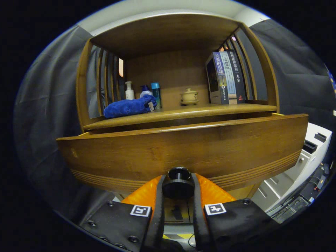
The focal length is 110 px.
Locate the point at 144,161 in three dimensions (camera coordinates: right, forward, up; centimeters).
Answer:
(-3.2, 14.9, -5.5)

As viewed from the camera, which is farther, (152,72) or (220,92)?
(152,72)

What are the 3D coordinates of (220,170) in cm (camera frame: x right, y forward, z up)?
(7.3, 14.0, -7.3)

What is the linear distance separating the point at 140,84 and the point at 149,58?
0.20 metres

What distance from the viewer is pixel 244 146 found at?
5.08 inches

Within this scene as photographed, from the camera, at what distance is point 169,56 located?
55.5cm

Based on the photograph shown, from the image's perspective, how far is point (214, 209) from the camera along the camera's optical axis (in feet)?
0.18

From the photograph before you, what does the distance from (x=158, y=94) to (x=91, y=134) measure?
0.39 m

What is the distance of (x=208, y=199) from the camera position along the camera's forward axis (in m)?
0.08

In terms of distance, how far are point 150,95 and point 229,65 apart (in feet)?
1.23

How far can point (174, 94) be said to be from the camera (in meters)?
0.61

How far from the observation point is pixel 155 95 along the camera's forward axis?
56.1 centimetres

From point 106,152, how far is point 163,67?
60.6 cm

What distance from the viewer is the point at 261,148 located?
0.416 ft

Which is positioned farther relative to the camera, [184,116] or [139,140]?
[184,116]

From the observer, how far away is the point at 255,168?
0.13 m

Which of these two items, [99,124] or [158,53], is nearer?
[99,124]
